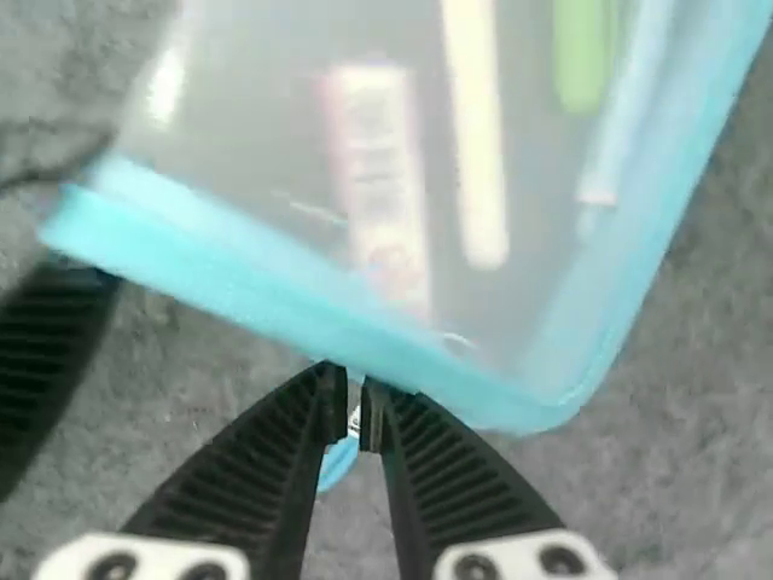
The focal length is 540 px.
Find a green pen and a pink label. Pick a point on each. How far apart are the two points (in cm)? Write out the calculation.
Green pen: pixel (580, 47), depth ≈ 17.3 cm
Pink label: pixel (376, 170), depth ≈ 17.9 cm
Gap in the image plane ≈ 7.5 cm
Depth gap = 17.9 - 17.3 = 0.6 cm
Total distance = √(gap in the image plane² + depth gap²) = √(7.5² + 0.6²) = 7.5 cm
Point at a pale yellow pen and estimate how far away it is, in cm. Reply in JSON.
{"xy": [475, 133], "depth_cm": 17.8}
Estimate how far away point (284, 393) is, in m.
0.112
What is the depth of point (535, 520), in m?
0.084
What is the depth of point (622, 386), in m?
0.224
